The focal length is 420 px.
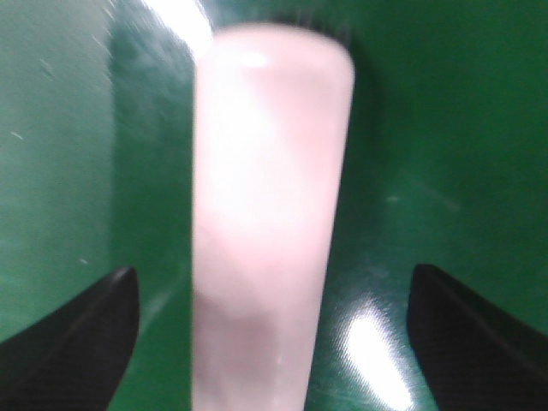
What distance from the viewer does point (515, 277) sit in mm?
174

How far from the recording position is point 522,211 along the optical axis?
16.4cm

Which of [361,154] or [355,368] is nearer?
[361,154]

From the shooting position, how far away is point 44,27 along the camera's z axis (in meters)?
0.156

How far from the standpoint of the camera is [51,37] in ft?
0.514

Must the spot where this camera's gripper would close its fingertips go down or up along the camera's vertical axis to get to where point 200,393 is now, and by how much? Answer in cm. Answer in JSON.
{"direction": "down", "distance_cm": 3.6}

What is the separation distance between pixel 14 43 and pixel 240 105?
0.360 ft

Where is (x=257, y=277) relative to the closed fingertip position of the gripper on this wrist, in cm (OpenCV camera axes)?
(-0.5, -0.6, 0.0)

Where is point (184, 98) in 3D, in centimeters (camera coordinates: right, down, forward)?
(-3.4, -3.5, 16.0)

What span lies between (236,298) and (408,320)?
0.161 feet

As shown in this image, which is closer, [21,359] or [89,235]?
[21,359]

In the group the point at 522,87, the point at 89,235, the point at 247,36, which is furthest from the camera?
the point at 89,235

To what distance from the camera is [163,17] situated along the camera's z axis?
15.0 cm

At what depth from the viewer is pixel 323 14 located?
146 millimetres

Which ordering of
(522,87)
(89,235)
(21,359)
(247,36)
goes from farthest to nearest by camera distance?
(89,235) > (522,87) > (247,36) > (21,359)

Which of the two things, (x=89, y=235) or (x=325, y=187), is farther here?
(x=89, y=235)

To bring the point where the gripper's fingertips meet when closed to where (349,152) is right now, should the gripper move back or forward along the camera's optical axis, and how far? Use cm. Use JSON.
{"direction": "forward", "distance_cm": 4.2}

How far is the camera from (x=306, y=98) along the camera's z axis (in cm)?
10.1

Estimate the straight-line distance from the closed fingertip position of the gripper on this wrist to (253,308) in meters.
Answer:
0.008

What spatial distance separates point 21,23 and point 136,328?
119 millimetres

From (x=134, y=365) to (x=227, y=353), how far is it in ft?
0.322

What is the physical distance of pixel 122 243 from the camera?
184 mm

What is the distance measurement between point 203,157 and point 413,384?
0.501 ft

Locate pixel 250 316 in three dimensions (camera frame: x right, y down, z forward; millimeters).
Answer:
(-7, 36, 125)

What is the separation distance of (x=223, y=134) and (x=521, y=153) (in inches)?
4.50

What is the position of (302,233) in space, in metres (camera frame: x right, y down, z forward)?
(0.008, 0.011, 0.117)

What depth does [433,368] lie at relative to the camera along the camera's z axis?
0.106 m
